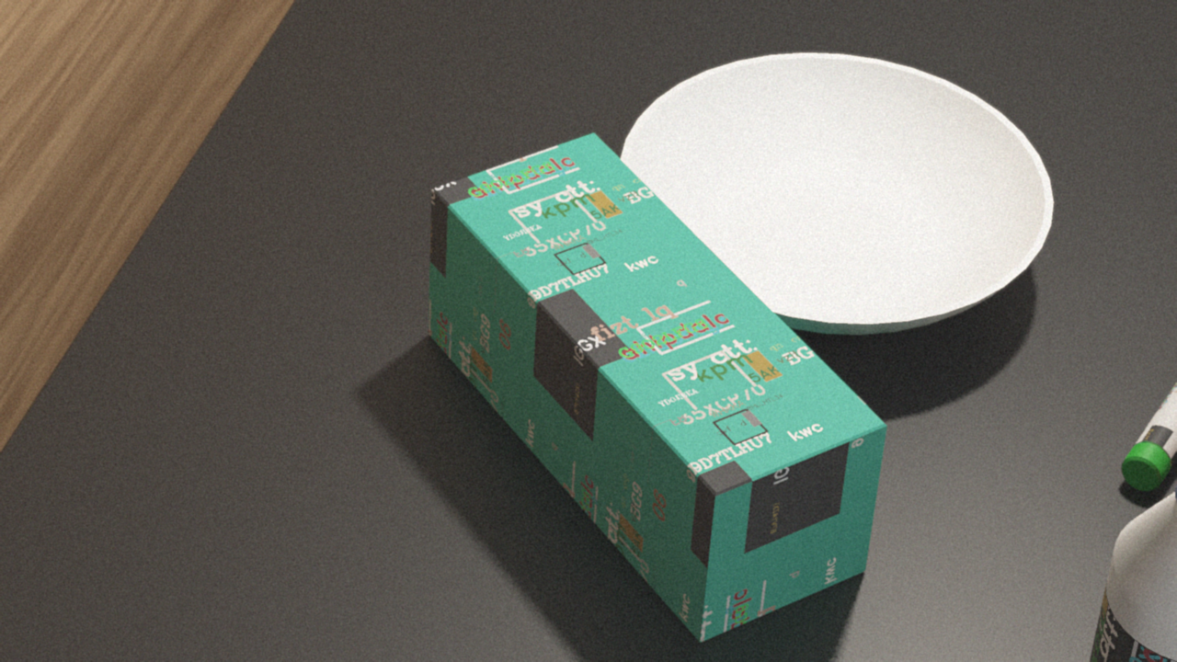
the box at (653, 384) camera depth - 1.1 m
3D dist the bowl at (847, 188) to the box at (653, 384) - 0.2 m
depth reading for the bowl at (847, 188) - 1.3 m
